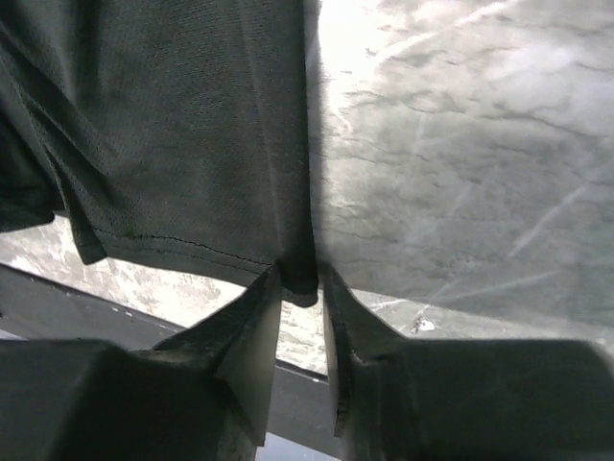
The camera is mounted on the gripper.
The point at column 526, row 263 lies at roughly 115 millimeters from the camera.
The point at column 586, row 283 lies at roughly 112 millimeters from the camera.
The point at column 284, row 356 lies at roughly 213 millimeters from the camera.
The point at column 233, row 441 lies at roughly 73 millimeters from the camera.
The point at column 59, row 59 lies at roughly 119 millimeters from the camera.
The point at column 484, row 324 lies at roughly 139 millimeters from the camera.
